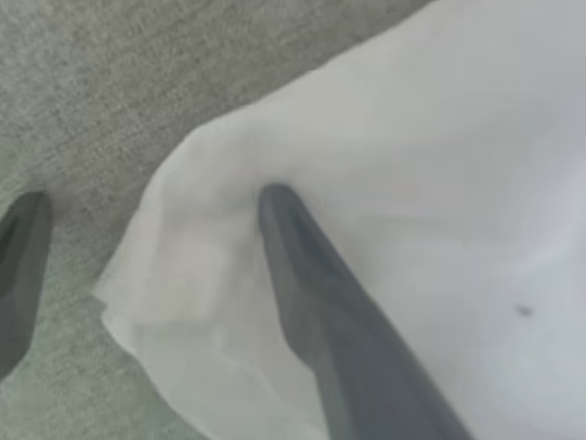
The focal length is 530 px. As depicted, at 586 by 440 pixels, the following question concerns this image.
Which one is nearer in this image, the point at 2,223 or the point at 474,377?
the point at 2,223

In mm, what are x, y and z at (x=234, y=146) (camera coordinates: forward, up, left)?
(97, 14, 11)

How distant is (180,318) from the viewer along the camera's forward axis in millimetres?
108

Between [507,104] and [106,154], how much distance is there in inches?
2.89

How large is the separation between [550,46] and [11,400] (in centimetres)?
13.0

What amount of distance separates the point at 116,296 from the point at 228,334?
24 mm

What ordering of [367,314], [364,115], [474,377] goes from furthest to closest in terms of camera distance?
[474,377], [364,115], [367,314]

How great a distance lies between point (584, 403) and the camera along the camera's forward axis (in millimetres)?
125

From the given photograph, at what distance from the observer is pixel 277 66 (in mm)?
90

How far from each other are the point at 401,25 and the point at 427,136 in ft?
0.070

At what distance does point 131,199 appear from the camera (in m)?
0.098

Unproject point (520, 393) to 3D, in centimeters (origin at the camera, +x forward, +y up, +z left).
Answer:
(12.5, -3.6, -4.7)

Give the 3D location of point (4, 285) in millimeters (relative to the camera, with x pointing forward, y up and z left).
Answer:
(73, -10, 43)

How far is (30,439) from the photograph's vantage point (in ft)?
0.385

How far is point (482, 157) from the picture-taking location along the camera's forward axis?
10.6 centimetres

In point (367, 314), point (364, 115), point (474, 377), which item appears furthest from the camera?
point (474, 377)

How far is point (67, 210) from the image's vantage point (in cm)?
9.8

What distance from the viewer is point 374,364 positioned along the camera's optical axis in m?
0.075

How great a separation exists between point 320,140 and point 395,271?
1.28 inches

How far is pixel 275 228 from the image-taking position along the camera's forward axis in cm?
9.6

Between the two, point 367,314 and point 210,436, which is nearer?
point 367,314

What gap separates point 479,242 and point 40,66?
0.092 m

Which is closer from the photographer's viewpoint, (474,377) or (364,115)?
(364,115)
